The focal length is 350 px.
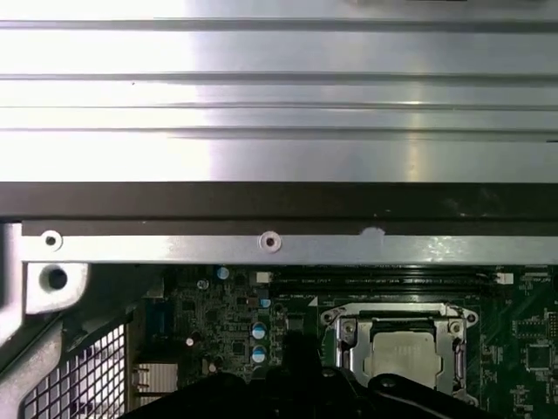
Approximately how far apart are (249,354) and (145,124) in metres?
0.176

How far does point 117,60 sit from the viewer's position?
249 mm

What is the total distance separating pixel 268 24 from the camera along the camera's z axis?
0.248 meters

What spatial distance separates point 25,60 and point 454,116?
0.317 metres

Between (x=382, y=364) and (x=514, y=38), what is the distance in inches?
9.77

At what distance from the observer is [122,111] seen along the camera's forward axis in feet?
0.819

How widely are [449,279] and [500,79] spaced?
0.152 metres

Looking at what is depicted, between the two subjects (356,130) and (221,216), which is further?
(356,130)

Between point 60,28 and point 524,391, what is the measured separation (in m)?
0.408

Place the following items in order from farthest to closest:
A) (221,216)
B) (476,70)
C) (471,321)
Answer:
(476,70) > (471,321) > (221,216)

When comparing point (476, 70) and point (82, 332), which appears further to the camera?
point (476, 70)

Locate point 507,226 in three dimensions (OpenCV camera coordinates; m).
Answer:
(0.052, 0.003, 0.077)

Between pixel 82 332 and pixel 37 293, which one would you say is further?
pixel 82 332

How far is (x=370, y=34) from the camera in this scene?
249 millimetres

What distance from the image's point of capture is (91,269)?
8.2cm

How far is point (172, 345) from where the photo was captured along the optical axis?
0.716 ft

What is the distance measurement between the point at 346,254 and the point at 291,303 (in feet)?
0.512

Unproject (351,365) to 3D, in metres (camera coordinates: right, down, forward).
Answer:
(0.047, 0.096, 0.218)

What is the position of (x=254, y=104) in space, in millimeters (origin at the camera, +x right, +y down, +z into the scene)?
(-17, -79, 250)

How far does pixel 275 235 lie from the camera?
0.254ft

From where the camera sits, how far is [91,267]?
0.082m

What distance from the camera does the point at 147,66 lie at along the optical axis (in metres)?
0.249

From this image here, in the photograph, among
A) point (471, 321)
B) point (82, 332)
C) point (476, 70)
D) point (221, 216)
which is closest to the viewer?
point (221, 216)
